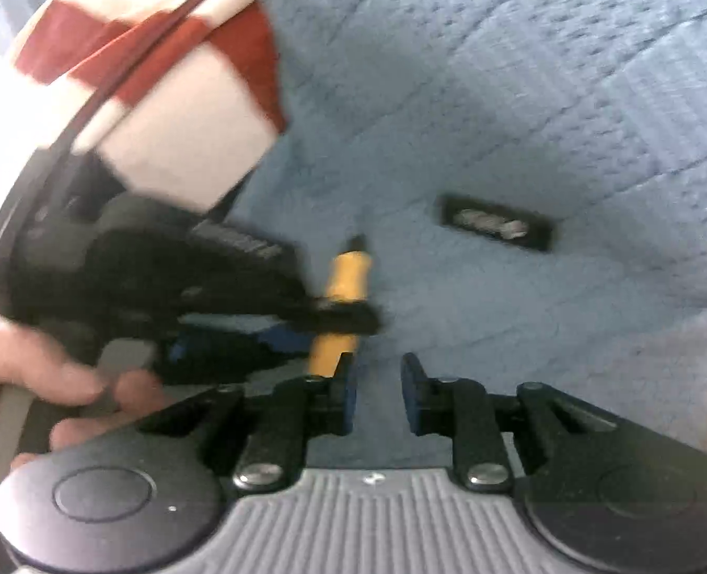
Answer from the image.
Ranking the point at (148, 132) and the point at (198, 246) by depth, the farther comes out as the point at (148, 132).
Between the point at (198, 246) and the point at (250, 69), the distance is 19.6 centimeters.
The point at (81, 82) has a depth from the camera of 19.4 centimeters.
